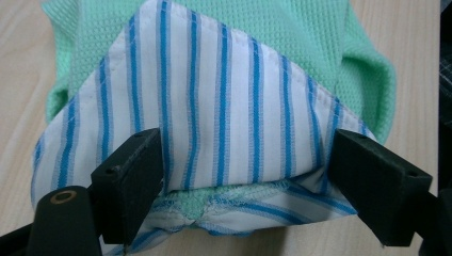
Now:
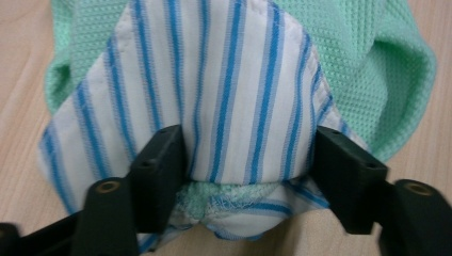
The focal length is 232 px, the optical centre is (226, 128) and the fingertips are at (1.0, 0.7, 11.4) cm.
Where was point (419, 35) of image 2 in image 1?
[375, 50]
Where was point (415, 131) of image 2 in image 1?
[391, 129]
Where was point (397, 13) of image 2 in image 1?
[354, 34]
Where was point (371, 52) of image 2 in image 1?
[343, 65]
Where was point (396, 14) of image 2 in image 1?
[353, 35]
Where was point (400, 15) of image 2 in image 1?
[357, 35]
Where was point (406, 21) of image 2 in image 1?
[363, 40]
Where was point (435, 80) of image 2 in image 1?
[397, 84]
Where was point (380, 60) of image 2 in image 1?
[351, 71]
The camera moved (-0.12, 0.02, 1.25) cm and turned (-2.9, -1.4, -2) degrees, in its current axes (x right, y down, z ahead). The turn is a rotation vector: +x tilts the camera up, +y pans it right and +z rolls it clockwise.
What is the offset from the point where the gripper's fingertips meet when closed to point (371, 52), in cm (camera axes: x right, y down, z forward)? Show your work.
Match in image 1: (343, 65)
Lens distortion: small
With the camera's turn undone = (343, 65) rotated by (2.9, 1.4, 2) degrees = (354, 56)
Parallax in x = 354 − 371 = -17 px
Pixels from centre = 354 − 226 = 128 px
Depth = (focal length × move right − pixels from centre × move ahead) / parallax = (232 × (-0.12) − 128 × 1.25) / (-17) = (-27.84 − 160) / (-17) = -187.84 / (-17) = 11.0 cm
Right of the camera = (x − centre x) × depth / focal length = (371 − 226) × 11.0 / 232 = 6.9 cm
Down from the camera = (y − centre y) × depth / focal length = (52 − 128) × 11.0 / 232 = -3.6 cm
From the fingertips = (right, down, depth) − fingertips = (6.9, -3.6, 11.0) − (1.0, 0.7, 11.4) = (5.9, -4.3, -0.4) cm
Is that point where the fingertips would close? no
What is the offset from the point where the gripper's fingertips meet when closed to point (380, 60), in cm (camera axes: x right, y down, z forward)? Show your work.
Match in image 1: (351, 71)
Lens distortion: small
With the camera's turn undone = (351, 71) rotated by (2.9, 1.4, 2) degrees = (362, 62)
Parallax in x = 362 − 380 = -18 px
Pixels from centre = 362 − 226 = 136 px
Depth = (focal length × move right − pixels from centre × move ahead) / parallax = (232 × (-0.12) − 136 × 1.25) / (-18) = (-27.84 − 170) / (-18) = -197.84 / (-18) = 11.0 cm
Right of the camera = (x − centre x) × depth / focal length = (380 − 226) × 11.0 / 232 = 7.3 cm
Down from the camera = (y − centre y) × depth / focal length = (60 − 128) × 11.0 / 232 = -3.2 cm
From the fingertips = (right, down, depth) − fingertips = (7.3, -3.2, 11.0) − (1.0, 0.7, 11.4) = (6.3, -3.9, -0.4) cm
Is that point where the fingertips would close? no
